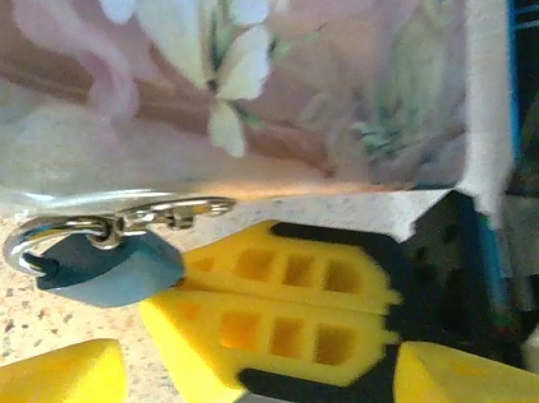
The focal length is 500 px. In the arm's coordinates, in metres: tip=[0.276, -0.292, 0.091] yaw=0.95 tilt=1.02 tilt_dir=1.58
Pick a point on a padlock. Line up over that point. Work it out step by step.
Padlock: at (107, 262)
Where the gripper would land: (44, 311)
Error right in the picture ≈ -0.017 m (as if seen from straight overhead; perspective puts the point's pixel right of the landing spot)
Error up in the picture ≈ 0.019 m
Picture right, in the arm's axes = (cos(yaw), sin(yaw)) = (cos(0.95), sin(0.95)) = (0.582, 0.813)
Picture up, in the arm's axes = (-sin(yaw), cos(yaw)) = (-0.813, 0.582)
Move = error right · picture right + error up · picture up = -0.017 · (0.582, 0.813) + 0.019 · (-0.813, 0.582) = (-0.025, -0.003) m
Goal = tip + move = (0.276, -0.292) + (-0.025, -0.003) = (0.251, -0.295) m
Distance to move = √((-0.025)² + (-0.003)²) = 0.025 m
Lined up before moving (within 0.02 m)? 0.025 ≥ 0.02, so no
